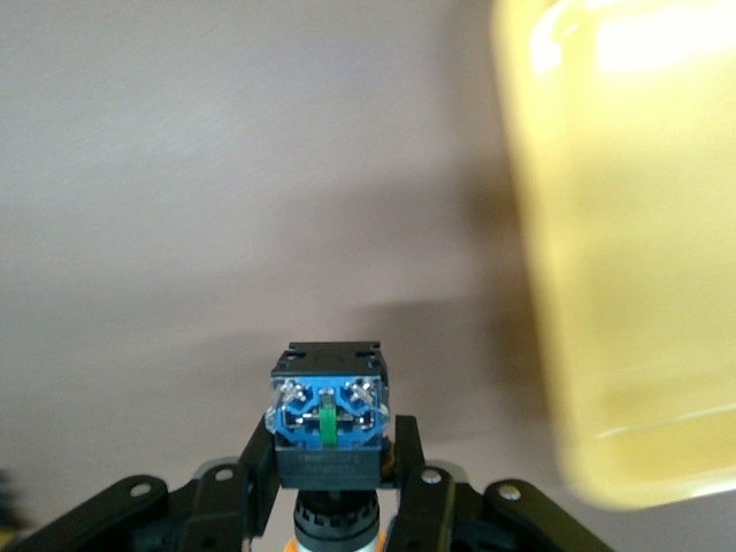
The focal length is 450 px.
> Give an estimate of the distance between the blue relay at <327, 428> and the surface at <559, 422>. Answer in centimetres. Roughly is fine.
They're about 16 centimetres apart.
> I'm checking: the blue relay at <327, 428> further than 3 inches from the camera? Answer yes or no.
Yes.
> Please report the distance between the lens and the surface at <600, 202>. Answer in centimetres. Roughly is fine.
The depth is 21 centimetres.
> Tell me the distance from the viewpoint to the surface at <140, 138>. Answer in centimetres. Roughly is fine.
Somewhere near 20 centimetres.
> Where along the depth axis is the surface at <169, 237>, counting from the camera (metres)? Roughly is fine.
Roughly 0.21 metres from the viewpoint.
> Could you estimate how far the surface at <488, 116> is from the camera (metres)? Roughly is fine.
Depth: 0.20 metres.
